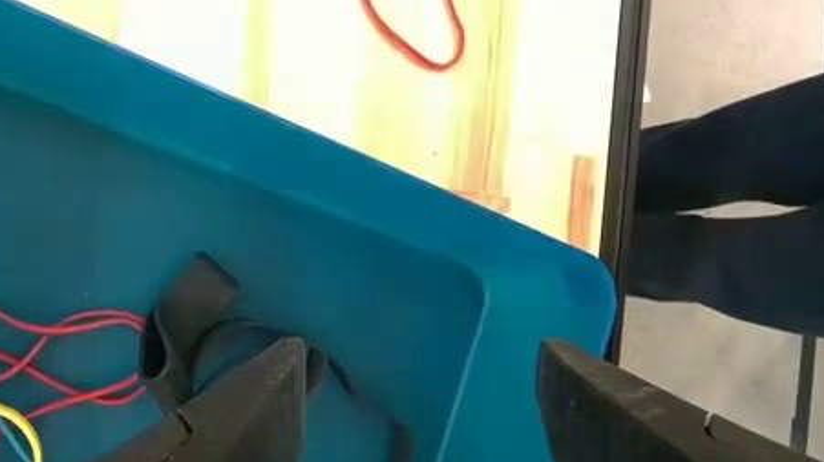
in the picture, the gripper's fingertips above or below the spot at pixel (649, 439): above
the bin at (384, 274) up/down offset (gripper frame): down 4 cm
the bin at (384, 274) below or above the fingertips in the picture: above
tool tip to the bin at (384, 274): 14 cm
